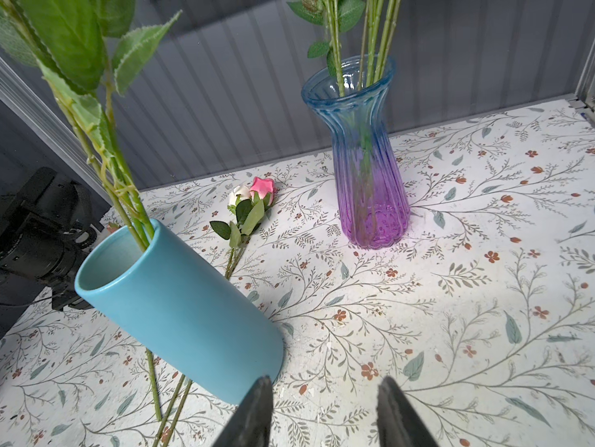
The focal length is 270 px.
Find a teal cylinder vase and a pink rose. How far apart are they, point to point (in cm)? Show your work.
Teal cylinder vase: pixel (159, 290), depth ≈ 20.2 cm
Pink rose: pixel (262, 186), depth ≈ 54.0 cm
Difference across the image ≈ 13.1 cm
Depth difference = 54.0 - 20.2 = 33.8 cm
Total distance = √(difference across the image² + depth difference²) = √(13.1² + 33.8²) = 36.2 cm
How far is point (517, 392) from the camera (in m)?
0.26
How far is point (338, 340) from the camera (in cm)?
34.2
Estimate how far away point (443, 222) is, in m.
0.41
